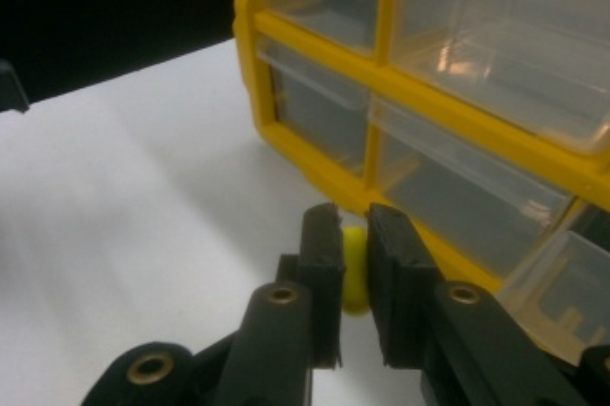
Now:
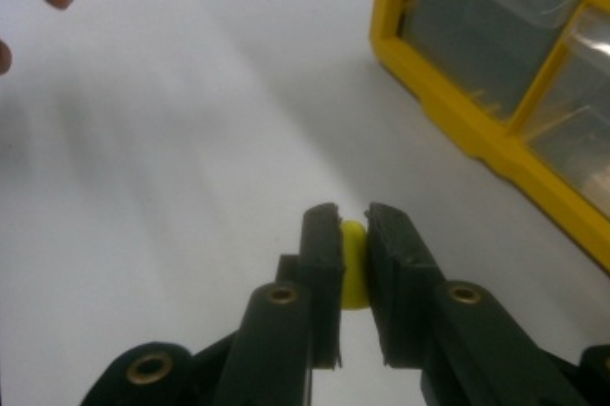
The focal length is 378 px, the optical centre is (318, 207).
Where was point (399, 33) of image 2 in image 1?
[277, 118]
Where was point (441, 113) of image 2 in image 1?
[317, 179]
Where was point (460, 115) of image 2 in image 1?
[329, 178]
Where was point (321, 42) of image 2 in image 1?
[219, 134]
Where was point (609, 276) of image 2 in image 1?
hidden
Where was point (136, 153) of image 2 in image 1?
[51, 258]
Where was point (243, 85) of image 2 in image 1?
[150, 182]
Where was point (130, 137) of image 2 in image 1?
[46, 245]
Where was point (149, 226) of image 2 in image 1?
[63, 322]
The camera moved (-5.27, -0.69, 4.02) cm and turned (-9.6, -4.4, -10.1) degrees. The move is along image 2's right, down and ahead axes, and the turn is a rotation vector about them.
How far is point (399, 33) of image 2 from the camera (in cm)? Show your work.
Match in image 1: (277, 118)
Lens distortion: small
Without the rotation = (277, 118) rotated by (9.6, 4.4, 10.1) degrees = (327, 45)
Disparity in x = 327 − 399 = -72 px
Pixels from centre = 327 − 318 = 9 px
Depth = (focal length × move right − pixels from centre × move ahead) ÷ disparity = (378 × (-5.27) − 9 × 4.02) ÷ (-72) = (-1992.06 − 36.18) ÷ (-72) = -2028.24 ÷ (-72) = 28.2 cm
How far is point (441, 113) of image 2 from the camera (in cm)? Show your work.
Match in image 1: (317, 179)
Lens distortion: small
Without the rotation = (317, 179) rotated by (9.6, 4.4, 10.1) degrees = (357, 117)
Disparity in x = 357 − 441 = -84 px
Pixels from centre = 357 − 318 = 39 px
Depth = (focal length × move right − pixels from centre × move ahead) ÷ disparity = (378 × (-5.27) − 39 × 4.02) ÷ (-84) = (-1992.06 − 156.78) ÷ (-84) = -2148.84 ÷ (-84) = 25.6 cm
